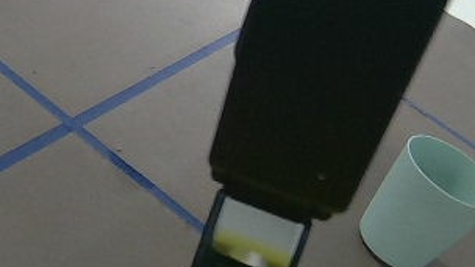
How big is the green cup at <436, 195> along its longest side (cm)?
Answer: Probably 10.2 cm.
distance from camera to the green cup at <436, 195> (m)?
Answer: Roughly 0.505 m.
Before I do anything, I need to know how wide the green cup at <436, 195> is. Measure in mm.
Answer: Looks like 69 mm.
